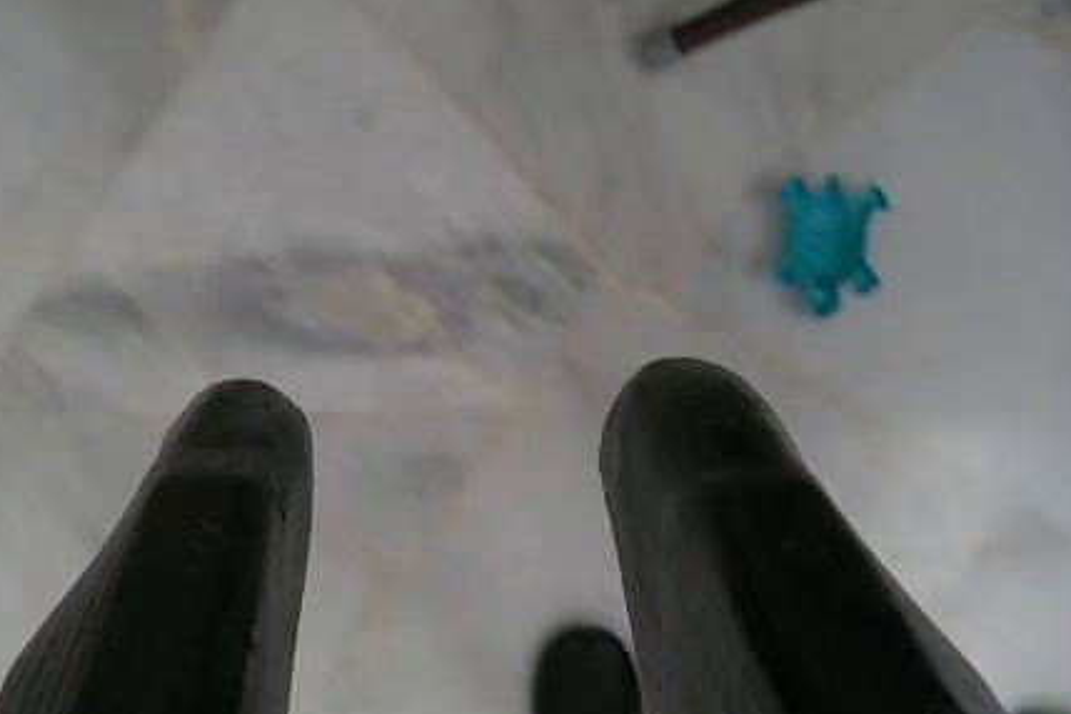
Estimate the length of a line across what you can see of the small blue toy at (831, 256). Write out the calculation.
Physical span ≈ 8.8 cm
Edges: (828, 316), (837, 179)
Apparent span = sqrt((837 - 828)^2 + (316 - 179)^2) = 137 px
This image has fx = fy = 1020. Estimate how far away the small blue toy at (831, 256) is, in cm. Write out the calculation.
Depth = focal length * physical span / apparent span = 1020 * 8.8 / 137 = 65.5 cm
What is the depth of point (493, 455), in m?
0.661
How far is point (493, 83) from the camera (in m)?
0.692
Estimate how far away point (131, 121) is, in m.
0.715
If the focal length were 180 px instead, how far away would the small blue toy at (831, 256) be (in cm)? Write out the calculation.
Depth = focal length * physical span / apparent span = 180 * 8.8 / 137 = 11.6 cm
